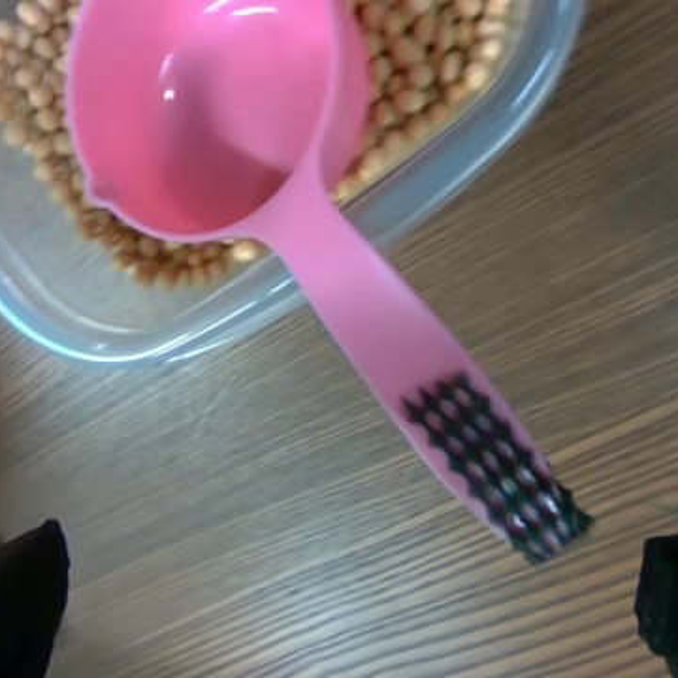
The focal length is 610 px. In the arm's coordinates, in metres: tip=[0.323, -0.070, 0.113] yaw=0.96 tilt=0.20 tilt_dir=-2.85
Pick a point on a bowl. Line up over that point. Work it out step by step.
Bowl: pixel (102, 321)
Going straight down, the gripper lands at: (421, 334)
Error right in the image ≈ -0.076 m
Error up in the image ≈ 0.019 m
Image right, in the arm's axes = (cos(yaw), sin(yaw)) = (cos(0.96), sin(0.96)) = (0.574, 0.819)
Image up, in the arm's axes = (-sin(yaw), cos(yaw)) = (-0.819, 0.574)
Move = error right · image right + error up · image up = -0.076 · (0.574, 0.819) + 0.019 · (-0.819, 0.574) = (-0.059, -0.051) m
Target = tip + move = (0.323, -0.070) + (-0.059, -0.051) = (0.264, -0.121) m
Length of the move = √((-0.059)² + (-0.051)²) = 0.078 m
Lined up to begin with (within 0.02 m)? 0.078 ≥ 0.02, so no
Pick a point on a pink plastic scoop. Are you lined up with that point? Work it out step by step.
Pink plastic scoop: pixel (221, 83)
Going straight down, the gripper lands at: (421, 334)
Error right in the image ≈ -0.054 m
Error up in the image ≈ 0.078 m
Image right, in the arm's axes = (cos(yaw), sin(yaw)) = (cos(0.96), sin(0.96)) = (0.574, 0.819)
Image up, in the arm's axes = (-sin(yaw), cos(yaw)) = (-0.819, 0.574)
Move = error right · image right + error up · image up = -0.054 · (0.574, 0.819) + 0.078 · (-0.819, 0.574) = (-0.095, 0.001) m
Target = tip + move = (0.323, -0.070) + (-0.095, 0.001) = (0.228, -0.069) m
Length of the move = √((-0.095)² + 0.001²) = 0.095 m
Lined up (within 0.02 m)? 0.095 ≥ 0.02, so no
